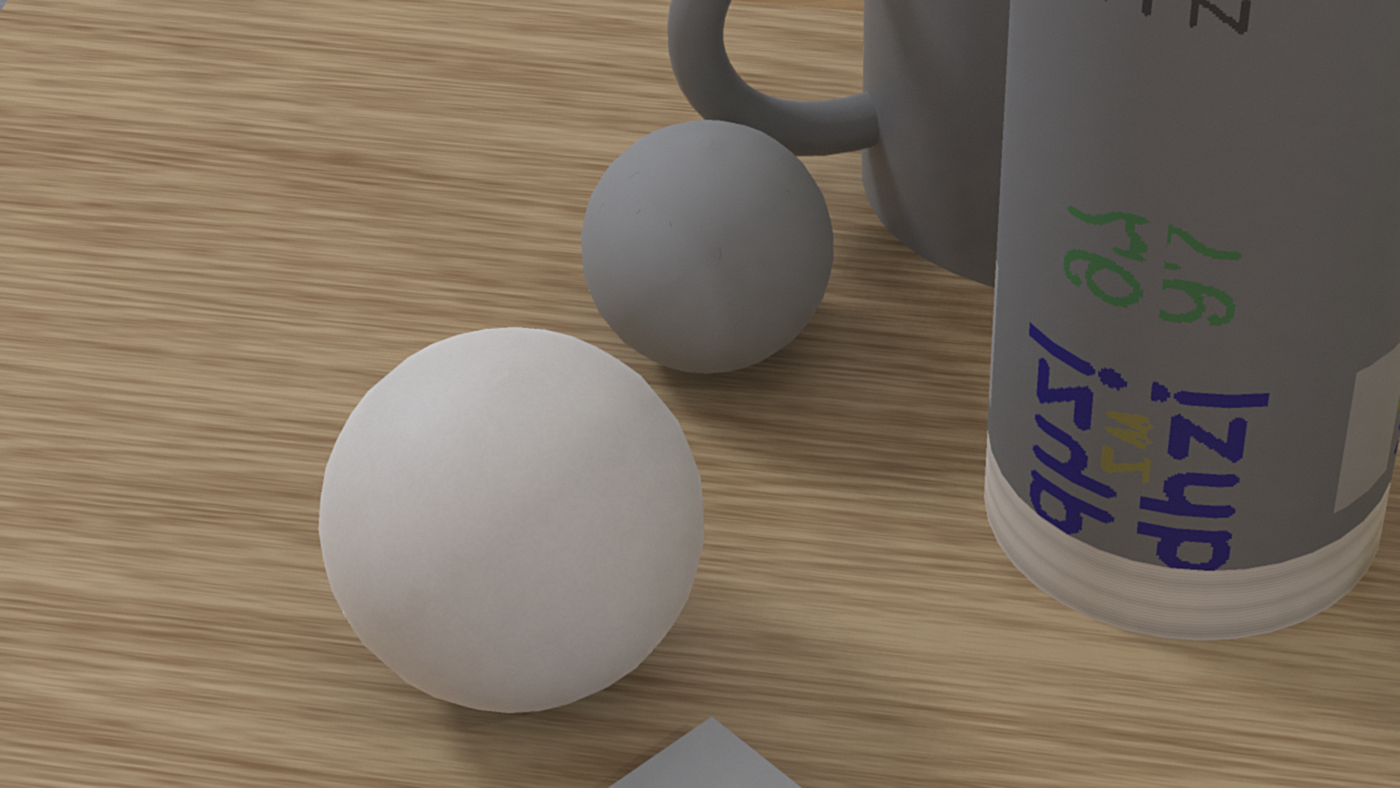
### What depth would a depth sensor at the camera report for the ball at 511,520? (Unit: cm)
38.6

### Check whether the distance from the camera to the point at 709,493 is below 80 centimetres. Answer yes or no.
Yes

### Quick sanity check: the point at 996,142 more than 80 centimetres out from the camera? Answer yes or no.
No

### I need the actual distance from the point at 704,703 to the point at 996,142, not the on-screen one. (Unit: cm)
11.7

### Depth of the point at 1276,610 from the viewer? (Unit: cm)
42.9

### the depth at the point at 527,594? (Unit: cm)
38.7

